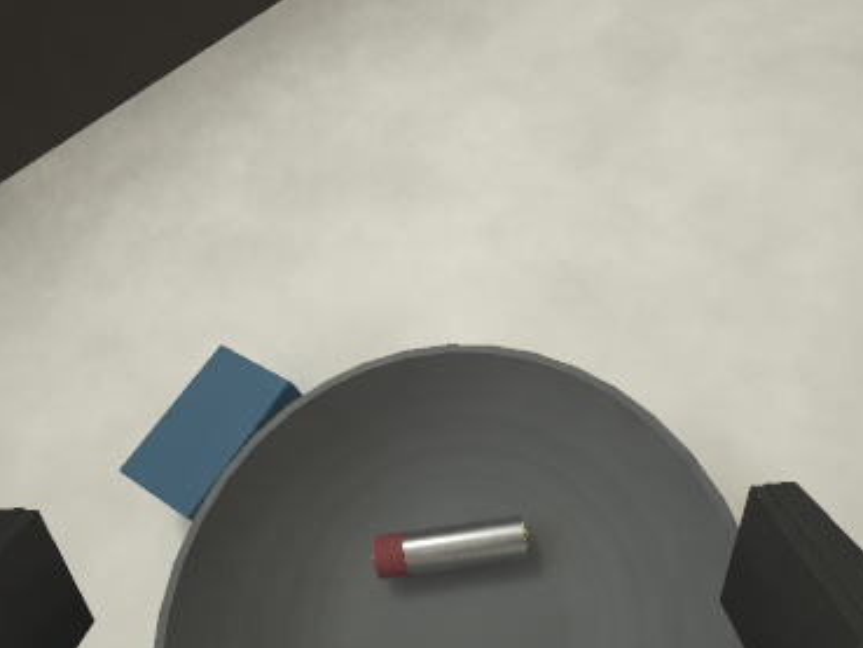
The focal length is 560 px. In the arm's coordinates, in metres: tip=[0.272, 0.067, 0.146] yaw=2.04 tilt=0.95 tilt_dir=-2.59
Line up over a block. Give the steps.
Block: at (206, 429)
Where the gripper would land, going straight down: (480, 608)
Offset right in the image ≈ -0.091 m
Offset up in the image ≈ 0.059 m
Image right, in the arm's axes = (cos(yaw), sin(yaw)) = (cos(2.04), sin(2.04)) = (-0.452, 0.892)
Image up, in the arm's axes = (-sin(yaw), cos(yaw)) = (-0.892, -0.452)
Move = offset right × image right + offset up × image up = -0.091 × (-0.452, 0.892) + 0.059 × (-0.892, -0.452) = (-0.011, -0.108) m
New position = tip + move = (0.272, 0.067) + (-0.011, -0.108) = (0.261, -0.041) m
Length of the move = √((-0.011)² + (-0.108)²) = 0.109 m
Lined up before moving (within 0.02 m)? 0.109 ≥ 0.02, so no
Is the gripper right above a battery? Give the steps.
Battery: at (452, 548)
Where the gripper would land, going straight down: (480, 608)
Offset right in the image ≈ -0.007 m
Offset up in the image ≈ 0.017 m
Image right, in the arm's axes = (cos(yaw), sin(yaw)) = (cos(2.04), sin(2.04)) = (-0.452, 0.892)
Image up, in the arm's axes = (-sin(yaw), cos(yaw)) = (-0.892, -0.452)
Move = offset right × image right + offset up × image up = -0.007 × (-0.452, 0.892) + 0.017 × (-0.892, -0.452) = (-0.012, -0.014) m
New position = tip + move = (0.272, 0.067) + (-0.012, -0.014) = (0.260, 0.053) m
Length of the move = √((-0.012)² + (-0.014)²) = 0.018 m
Lined up (within 0.02 m)? 0.018 < 0.02, so yes
